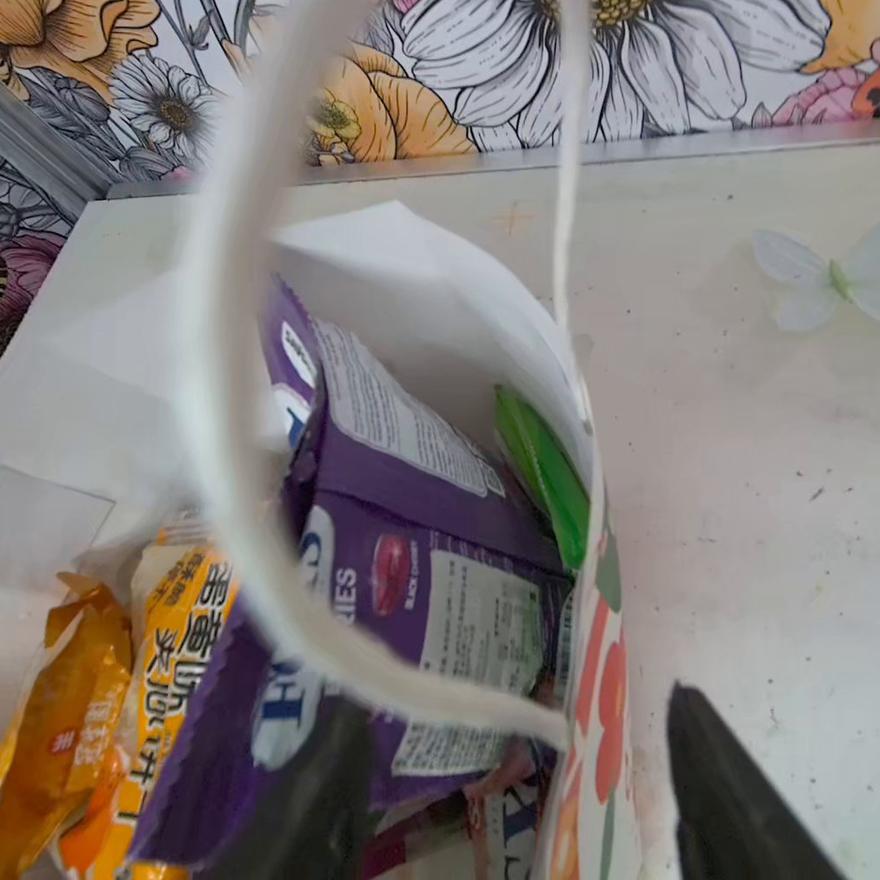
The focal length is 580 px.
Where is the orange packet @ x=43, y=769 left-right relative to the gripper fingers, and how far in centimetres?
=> 13.8 centimeters left
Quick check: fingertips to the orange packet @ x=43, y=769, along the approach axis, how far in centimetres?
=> 4.0 centimeters
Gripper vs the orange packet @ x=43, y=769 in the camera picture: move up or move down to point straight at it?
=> down
